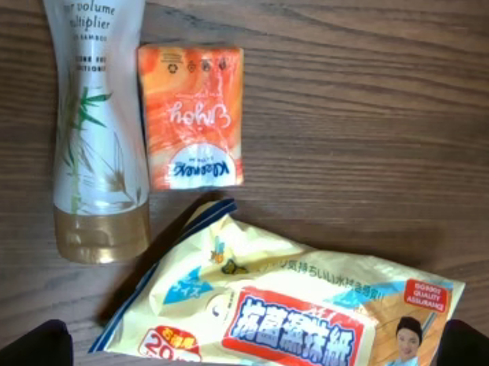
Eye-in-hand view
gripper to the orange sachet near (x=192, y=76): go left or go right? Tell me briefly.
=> In this image, the orange sachet near (x=192, y=76) sits on the gripper's left.
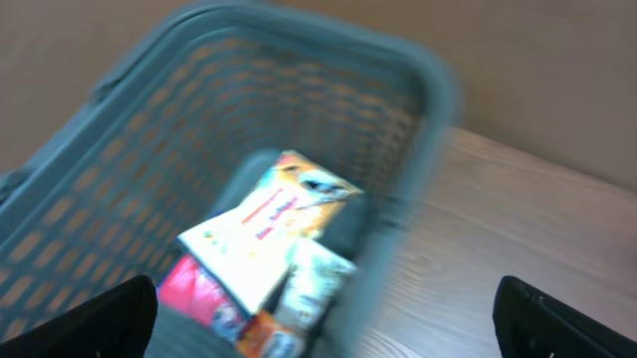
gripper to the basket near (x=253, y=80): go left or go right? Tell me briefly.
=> In this image, the basket near (x=253, y=80) sits on the gripper's left.
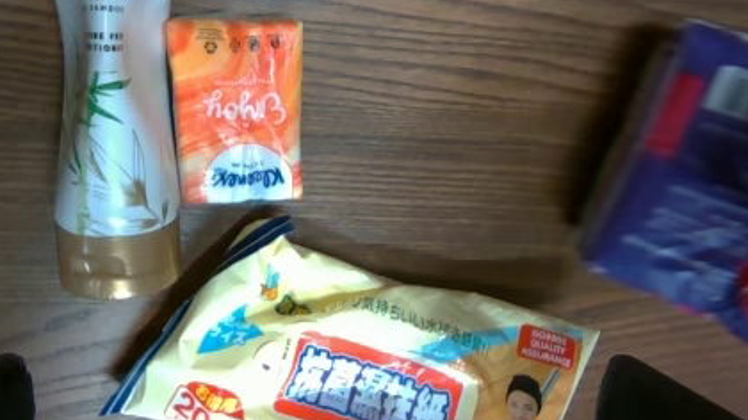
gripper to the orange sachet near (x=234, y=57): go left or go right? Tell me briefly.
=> In this image, the orange sachet near (x=234, y=57) sits on the gripper's left.
